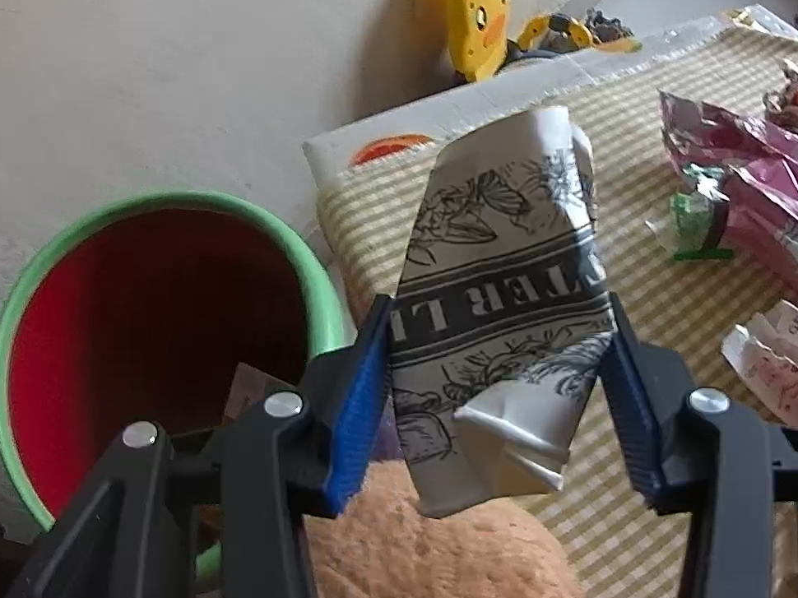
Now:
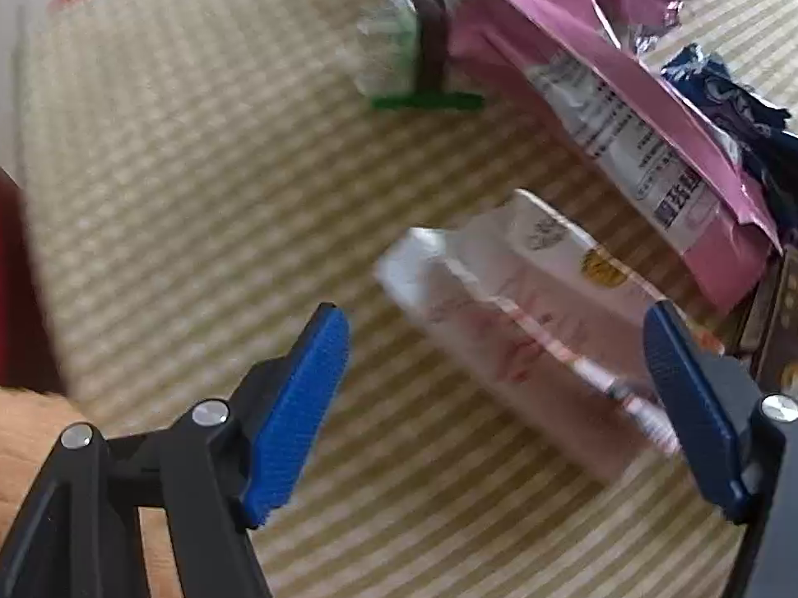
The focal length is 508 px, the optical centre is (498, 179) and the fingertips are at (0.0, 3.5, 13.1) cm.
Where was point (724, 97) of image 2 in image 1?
out of view
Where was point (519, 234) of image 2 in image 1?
[783, 325]
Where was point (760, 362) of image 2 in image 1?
out of view
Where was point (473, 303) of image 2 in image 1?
[769, 363]
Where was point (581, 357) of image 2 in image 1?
out of view
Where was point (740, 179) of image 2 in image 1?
out of view
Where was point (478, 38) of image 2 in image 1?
[743, 215]
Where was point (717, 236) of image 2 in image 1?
out of view
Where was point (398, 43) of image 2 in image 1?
[700, 220]
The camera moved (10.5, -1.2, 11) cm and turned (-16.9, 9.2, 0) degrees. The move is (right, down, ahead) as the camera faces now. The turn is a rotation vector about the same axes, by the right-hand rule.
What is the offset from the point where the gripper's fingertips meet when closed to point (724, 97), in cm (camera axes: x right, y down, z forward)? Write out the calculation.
Match in image 1: out of view, so can't triangulate
Depth by eye ≈ 18.9 cm
Right of the camera ≈ 9.1 cm
Down from the camera ≈ -3.3 cm
From the fingertips = (right, down, depth) - fingertips = (9.1, -3.3, 18.9) - (0.0, 3.5, 13.1) = (9.1, -6.8, 5.8) cm
Is that point where the fingertips would close? no
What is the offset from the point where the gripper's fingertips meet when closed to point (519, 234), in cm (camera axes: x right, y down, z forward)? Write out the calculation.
Match in image 1: (783, 325)
Lens distortion: too large to triangulate
Depth by eye ≈ 15.4 cm
Right of the camera = (x - centre x) × depth / focal length = (519 - 498) × 15.4 / 508 = 0.6 cm
Down from the camera = (y - centre y) × depth / focal length = (234 - 179) × 15.4 / 508 = 1.7 cm
From the fingertips = (right, down, depth) - fingertips = (0.6, 1.7, 15.4) - (0.0, 3.5, 13.1) = (0.6, -1.8, 2.3) cm
Is that point where the fingertips would close? no
